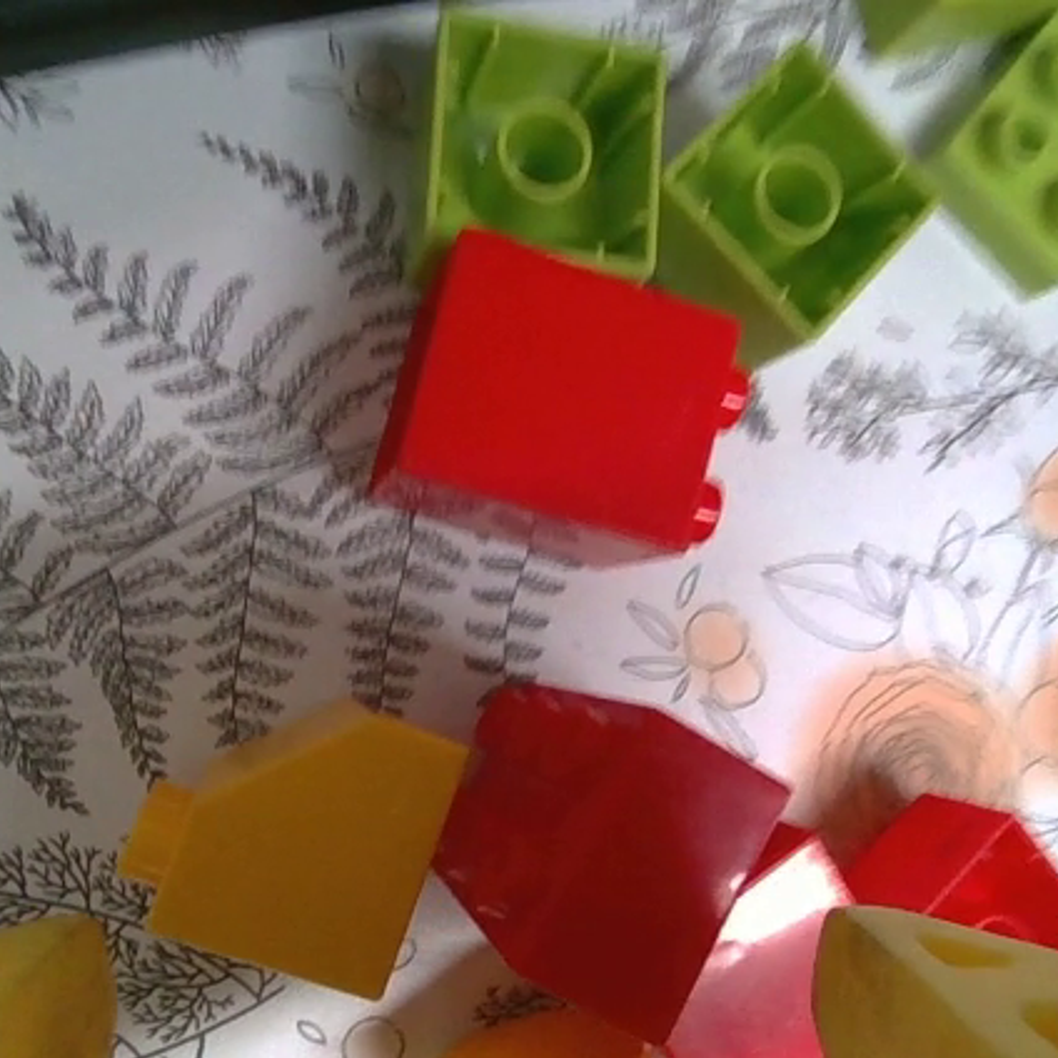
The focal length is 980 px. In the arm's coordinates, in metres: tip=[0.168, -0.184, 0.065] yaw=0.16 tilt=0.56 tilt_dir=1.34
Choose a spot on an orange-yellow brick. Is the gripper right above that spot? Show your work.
Orange-yellow brick: pixel (300, 837)
Spot straight below the gripper: (420, 904)
Offset right in the picture ≈ -0.014 m
Offset up in the picture ≈ 0.008 m
Picture right, in the arm's axes = (cos(yaw), sin(yaw)) = (cos(0.16), sin(0.16)) = (0.987, 0.159)
Picture up, in the arm's axes = (-sin(yaw), cos(yaw)) = (-0.159, 0.987)
Move = offset right × picture right + offset up × picture up = -0.014 × (0.987, 0.159) + 0.008 × (-0.159, 0.987) = (-0.015, 0.006) m
Goal = tip + move = (0.168, -0.184) + (-0.015, 0.006) = (0.153, -0.178) m
Distance to move = √((-0.015)² + 0.006²) = 0.016 m
Lined up (within 0.02 m)? 0.016 < 0.02, so yes
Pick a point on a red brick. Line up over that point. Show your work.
Red brick: pixel (560, 385)
Spot straight below the gripper: (420, 904)
Offset right in the picture ≈ 0.017 m
Offset up in the picture ≈ 0.061 m
Picture right, in the arm's axes = (cos(yaw), sin(yaw)) = (cos(0.16), sin(0.16)) = (0.987, 0.159)
Picture up, in the arm's axes = (-sin(yaw), cos(yaw)) = (-0.159, 0.987)
Move = offset right × picture right + offset up × picture up = 0.017 × (0.987, 0.159) + 0.061 × (-0.159, 0.987) = (0.007, 0.063) m
Goal = tip + move = (0.168, -0.184) + (0.007, 0.063) = (0.175, -0.121) m
Distance to move = √(0.007² + 0.063²) = 0.063 m
Already lined up (within 0.02 m)? 0.063 ≥ 0.02, so no
